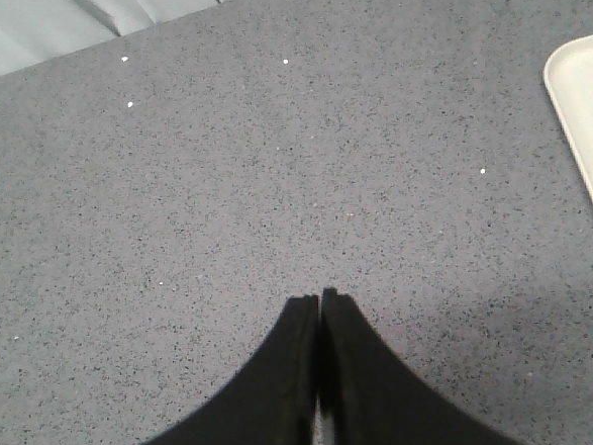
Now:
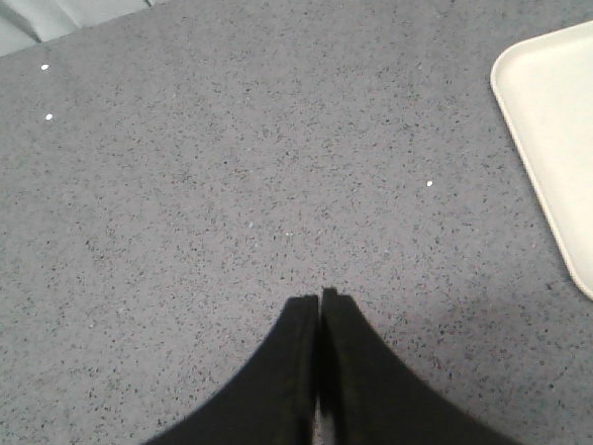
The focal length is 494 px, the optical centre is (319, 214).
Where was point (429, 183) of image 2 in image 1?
[482, 171]
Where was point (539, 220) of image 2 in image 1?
[587, 208]
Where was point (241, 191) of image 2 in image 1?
[306, 175]
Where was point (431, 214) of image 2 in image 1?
[484, 200]
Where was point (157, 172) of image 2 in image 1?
[228, 156]
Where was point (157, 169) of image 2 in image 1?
[228, 153]
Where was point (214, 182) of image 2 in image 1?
[281, 166]
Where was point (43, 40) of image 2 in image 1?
[123, 34]
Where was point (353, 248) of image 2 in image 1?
[409, 228]
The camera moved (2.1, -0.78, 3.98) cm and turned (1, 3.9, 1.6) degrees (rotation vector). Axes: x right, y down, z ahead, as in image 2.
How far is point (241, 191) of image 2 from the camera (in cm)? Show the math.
Match in image 1: (306, 175)
Lens distortion: small
Corrected for the turn = (306, 175) rotated by (-1, -3.9, -1.6) degrees = (271, 184)
Disparity in x = 271 - 241 = 30 px
Pixels from centre = 271 - 319 = -48 px
Depth = (focal length * move right - pixels from centre * move ahead) / disparity = (494 * 2.1 - (-48) * 3.98) / 30 = (1037.4 - (-191.04)) / 30 = 1228.44 / 30 = 40.9 cm
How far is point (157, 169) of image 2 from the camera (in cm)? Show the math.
Match in image 1: (228, 153)
Lens distortion: small
Corrected for the turn = (228, 153) rotated by (-1, -3.9, -1.6) degrees = (191, 164)
Disparity in x = 191 - 157 = 34 px
Pixels from centre = 191 - 319 = -128 px
Depth = (focal length * move right - pixels from centre * move ahead) / disparity = (494 * 2.1 - (-128) * 3.98) / 34 = (1037.4 - (-509.44)) / 34 = 1546.84 / 34 = 45.5 cm
